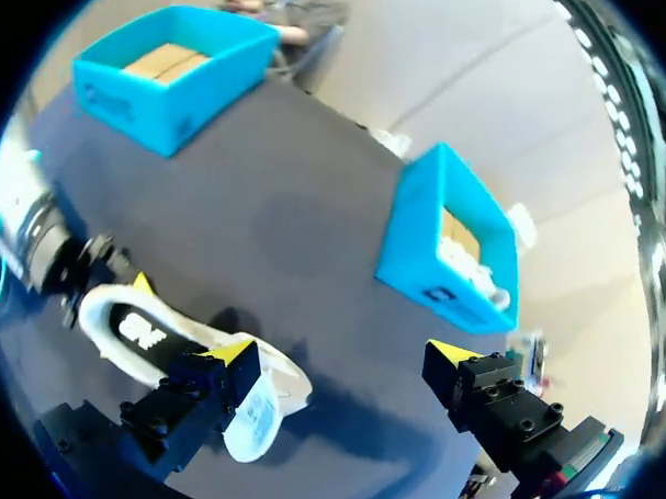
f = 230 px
The scene depth at the shoe at (157, 341) is eight inches.
Seen from the camera, pixel (480, 177) lies at a depth of sixty-five inches.
When pixel (528, 210) and pixel (354, 351) are compared by camera distance, the farther is pixel (528, 210).
